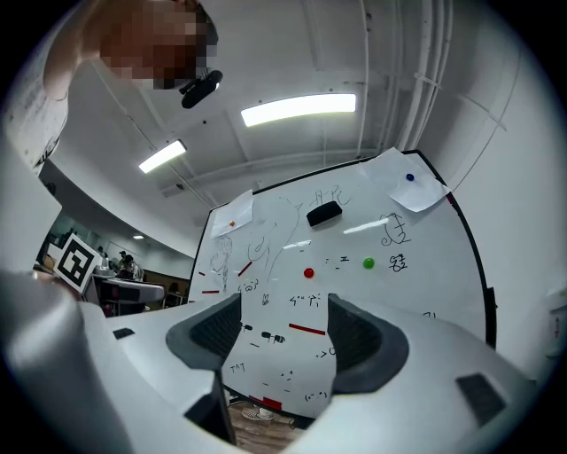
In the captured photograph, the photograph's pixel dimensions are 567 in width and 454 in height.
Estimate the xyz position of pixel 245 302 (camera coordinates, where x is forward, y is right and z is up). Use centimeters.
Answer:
(42.9, -13.2, -26.6)

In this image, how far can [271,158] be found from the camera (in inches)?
94.95

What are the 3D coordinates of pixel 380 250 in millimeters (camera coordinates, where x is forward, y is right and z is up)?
(322, 270, -63)

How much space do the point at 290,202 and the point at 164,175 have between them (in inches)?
158.31

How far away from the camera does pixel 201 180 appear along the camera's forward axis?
287.8 cm

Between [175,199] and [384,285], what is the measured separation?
4.879 metres

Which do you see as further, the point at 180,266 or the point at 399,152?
the point at 180,266

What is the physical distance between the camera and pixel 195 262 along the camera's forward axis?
0.673m

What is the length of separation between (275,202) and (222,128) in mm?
2397

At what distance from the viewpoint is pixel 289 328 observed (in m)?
0.331

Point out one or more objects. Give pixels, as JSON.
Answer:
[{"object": "blue magnet", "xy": [409, 178]}]

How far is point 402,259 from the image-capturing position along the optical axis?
11.12 inches

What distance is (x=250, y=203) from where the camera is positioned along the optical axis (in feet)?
2.217

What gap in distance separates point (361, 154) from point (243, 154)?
7.281 feet

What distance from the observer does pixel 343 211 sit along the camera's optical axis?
0.428 meters

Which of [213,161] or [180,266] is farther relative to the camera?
[180,266]

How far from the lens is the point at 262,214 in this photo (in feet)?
1.959

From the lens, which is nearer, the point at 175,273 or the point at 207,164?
the point at 207,164
